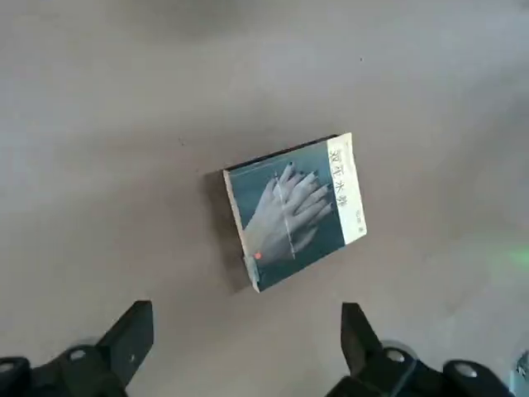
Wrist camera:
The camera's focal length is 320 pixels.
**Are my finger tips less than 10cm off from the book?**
No.

